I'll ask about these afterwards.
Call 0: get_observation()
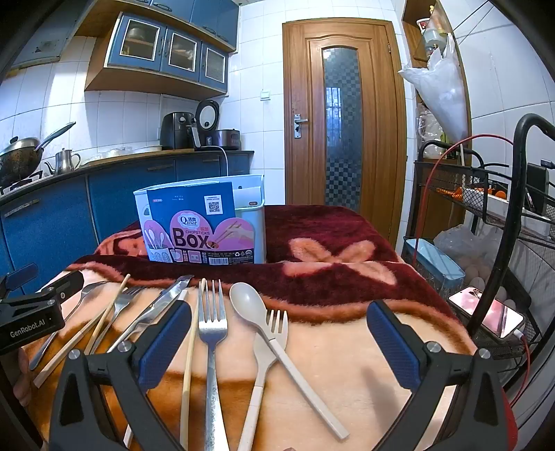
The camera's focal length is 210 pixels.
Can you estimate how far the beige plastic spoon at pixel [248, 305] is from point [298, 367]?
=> 7 cm
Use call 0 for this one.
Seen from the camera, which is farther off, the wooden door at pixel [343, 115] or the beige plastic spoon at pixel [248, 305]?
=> the wooden door
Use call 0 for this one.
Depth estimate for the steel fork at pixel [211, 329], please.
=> 16 cm
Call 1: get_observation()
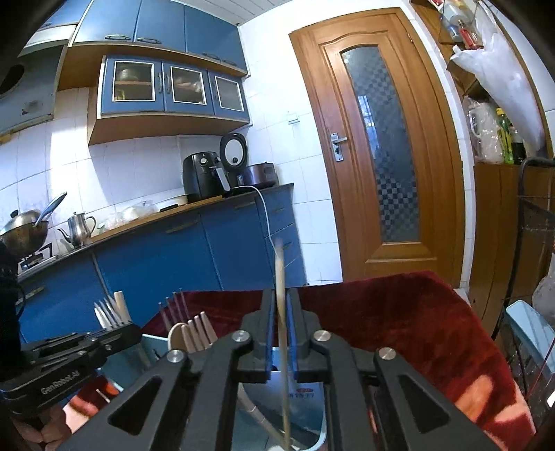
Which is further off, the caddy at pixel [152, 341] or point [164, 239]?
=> point [164, 239]
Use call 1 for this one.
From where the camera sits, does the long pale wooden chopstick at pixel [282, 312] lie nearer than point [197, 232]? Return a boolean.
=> true
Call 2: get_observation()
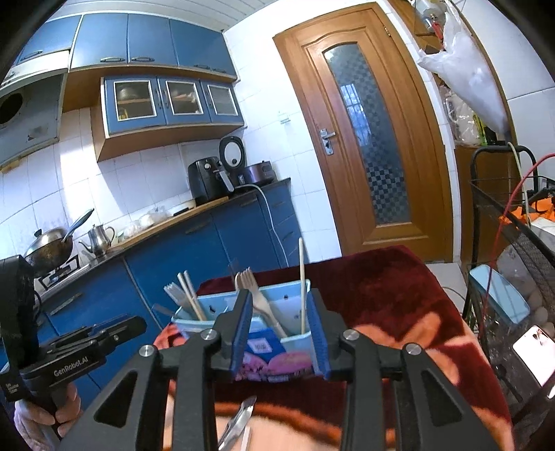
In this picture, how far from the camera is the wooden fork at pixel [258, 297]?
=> 25 cm
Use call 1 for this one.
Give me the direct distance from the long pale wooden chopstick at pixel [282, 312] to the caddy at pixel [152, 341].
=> 14 cm
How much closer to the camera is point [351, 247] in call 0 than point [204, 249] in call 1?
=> 52 cm
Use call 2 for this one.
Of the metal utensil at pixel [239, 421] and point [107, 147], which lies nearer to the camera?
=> the metal utensil at pixel [239, 421]
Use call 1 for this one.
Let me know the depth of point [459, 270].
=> 98 cm
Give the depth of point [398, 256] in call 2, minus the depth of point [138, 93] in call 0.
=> -52 cm
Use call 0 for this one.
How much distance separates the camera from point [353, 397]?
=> 10 cm
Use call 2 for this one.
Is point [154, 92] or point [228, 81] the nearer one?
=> point [154, 92]
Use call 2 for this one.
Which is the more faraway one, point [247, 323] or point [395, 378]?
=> point [247, 323]
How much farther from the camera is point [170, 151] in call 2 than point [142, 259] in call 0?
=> 99 cm
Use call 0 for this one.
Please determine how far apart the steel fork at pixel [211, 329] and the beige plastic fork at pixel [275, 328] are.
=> 5 cm
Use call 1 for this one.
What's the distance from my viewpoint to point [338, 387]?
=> 5 cm
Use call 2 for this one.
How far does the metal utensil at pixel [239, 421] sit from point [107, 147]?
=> 125 cm
